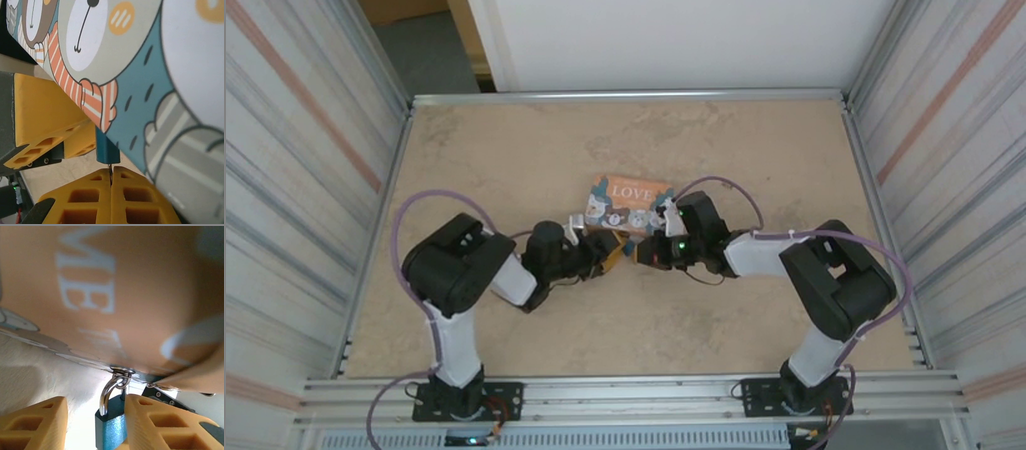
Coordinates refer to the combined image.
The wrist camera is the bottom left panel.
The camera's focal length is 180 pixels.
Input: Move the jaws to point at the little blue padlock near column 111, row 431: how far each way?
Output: right by 0.9 cm and down by 1.8 cm
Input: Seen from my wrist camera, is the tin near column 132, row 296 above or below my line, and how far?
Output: up by 6.4 cm
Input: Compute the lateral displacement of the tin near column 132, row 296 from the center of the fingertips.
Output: right by 0.6 cm
